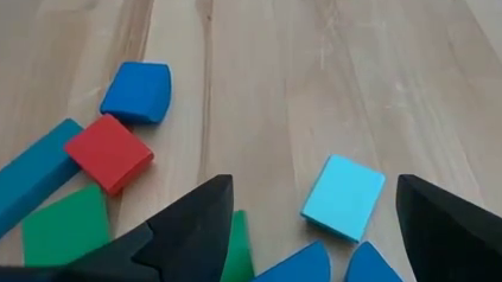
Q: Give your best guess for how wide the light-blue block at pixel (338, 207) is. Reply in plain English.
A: To grasp the light-blue block at pixel (338, 207), the gripper must open about 2.9 centimetres.
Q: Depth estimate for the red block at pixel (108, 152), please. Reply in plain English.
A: The distance between the camera and the red block at pixel (108, 152) comes out to 20.0 centimetres.
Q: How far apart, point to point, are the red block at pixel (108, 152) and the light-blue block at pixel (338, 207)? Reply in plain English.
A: distance from the red block at pixel (108, 152) to the light-blue block at pixel (338, 207) is roughly 12.1 centimetres
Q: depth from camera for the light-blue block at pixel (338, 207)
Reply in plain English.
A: In camera coordinates, the light-blue block at pixel (338, 207) has a depth of 17.9 centimetres.
